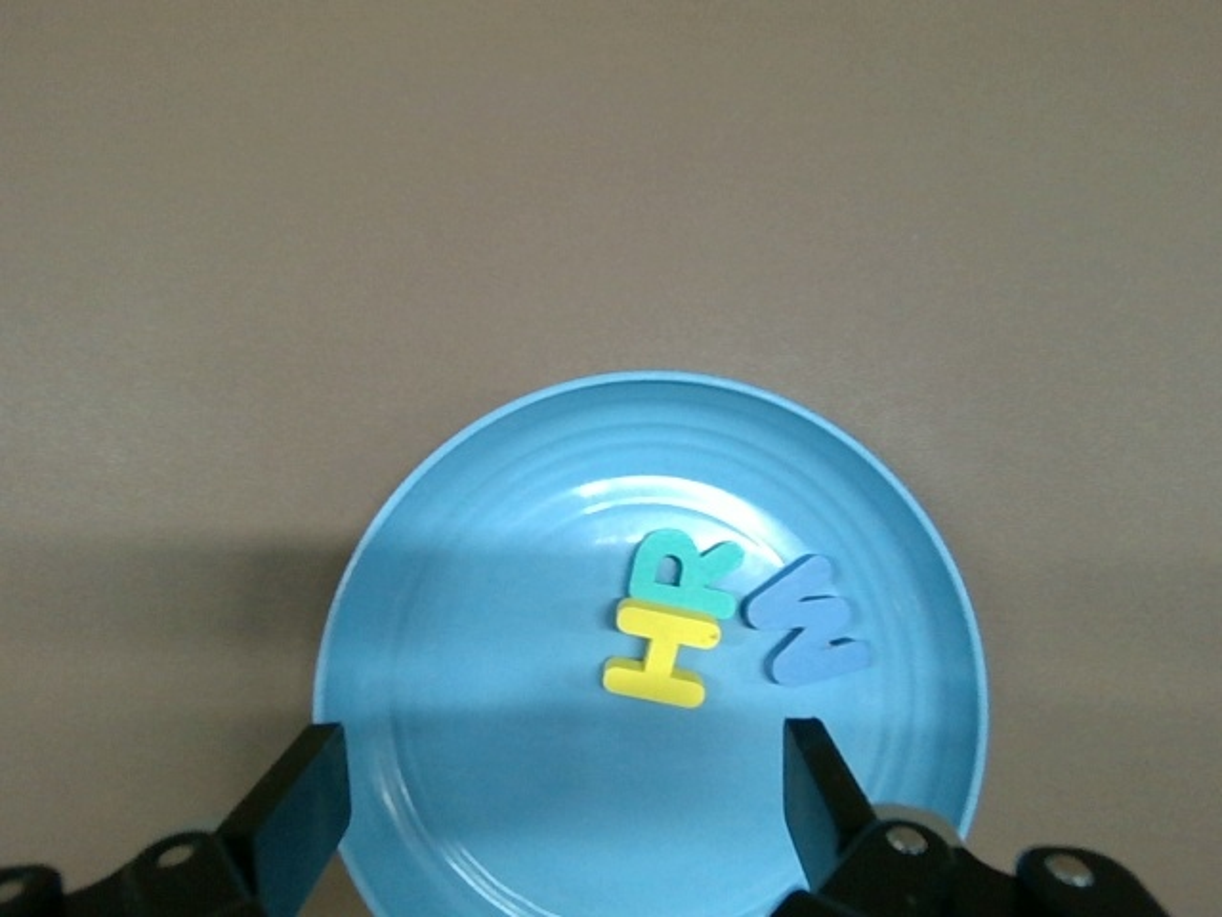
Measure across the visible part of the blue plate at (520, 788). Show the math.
Physical size ≈ 19.3 cm
Edge pixels: (323, 644), (980, 644)
Size in the image = 980 - 323 = 657 px
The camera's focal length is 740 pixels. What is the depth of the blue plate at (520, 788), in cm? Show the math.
Distance = focal length * physical size / size in the image = 740 * 19.3 / 657 = 21.7 cm
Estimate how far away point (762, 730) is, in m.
0.234
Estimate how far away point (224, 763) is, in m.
0.231
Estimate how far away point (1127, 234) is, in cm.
25.7
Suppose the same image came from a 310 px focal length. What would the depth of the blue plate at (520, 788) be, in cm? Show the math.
Distance = focal length * physical size / size in the image = 310 * 19.3 / 657 = 9.1 cm
